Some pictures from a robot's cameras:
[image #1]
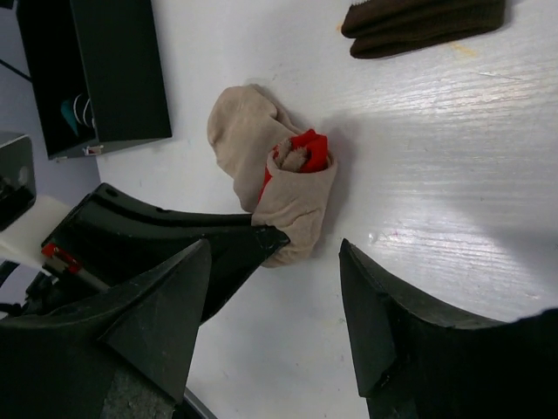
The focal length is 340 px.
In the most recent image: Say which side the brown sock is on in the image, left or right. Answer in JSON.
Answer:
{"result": "right"}
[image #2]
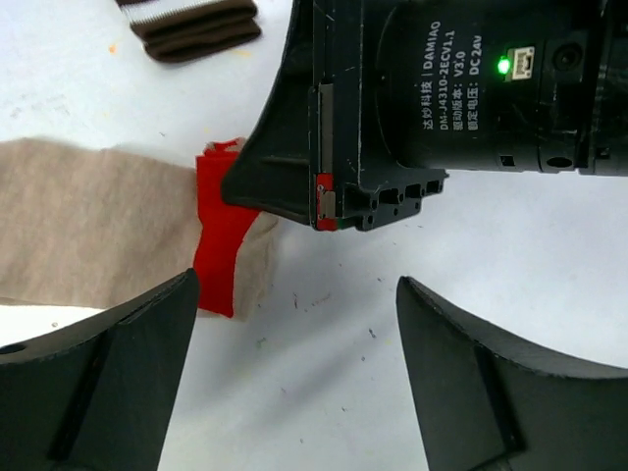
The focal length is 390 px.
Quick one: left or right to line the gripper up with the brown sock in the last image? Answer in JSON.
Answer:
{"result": "left"}
